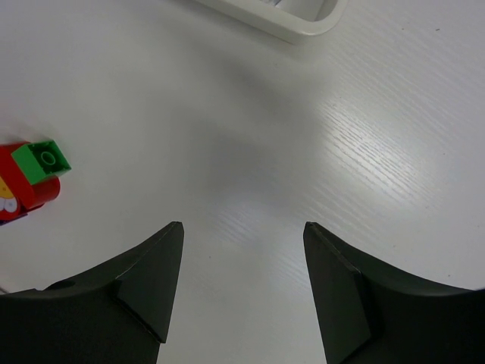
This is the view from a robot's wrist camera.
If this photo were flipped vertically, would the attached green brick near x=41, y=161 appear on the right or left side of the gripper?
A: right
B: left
B
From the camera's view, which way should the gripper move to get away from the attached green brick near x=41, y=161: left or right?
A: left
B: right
B
